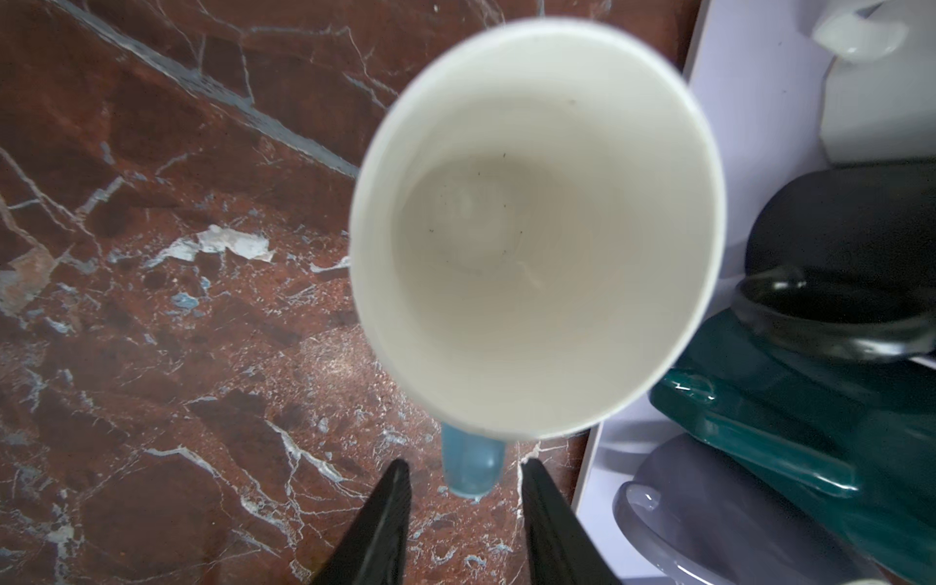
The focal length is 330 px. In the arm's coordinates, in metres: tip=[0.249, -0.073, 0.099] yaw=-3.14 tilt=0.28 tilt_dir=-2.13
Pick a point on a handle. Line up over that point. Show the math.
Handle: at (856, 35)
Going straight down, the gripper lands at: (438, 349)
Offset right in the picture ~ 0.183 m
Offset up in the picture ~ 0.141 m
Picture right, in the arm's axes = (cos(yaw), sin(yaw)) = (cos(-3.14), sin(-3.14)) = (-1.000, -0.002)
Picture up, in the arm's axes = (-sin(yaw), cos(yaw)) = (0.002, -1.000)
Move = offset right * picture right + offset up * picture up = 0.183 * (-1.000, -0.002) + 0.141 * (0.002, -1.000) = (-0.183, -0.141) m
New position = tip + move = (0.249, -0.073) + (-0.183, -0.141) = (0.066, -0.214) m
Distance to move = sqrt((-0.183)**2 + (-0.141)**2) = 0.231 m
Lined up before the move (within 0.02 m)? 0.231 >= 0.02, so no
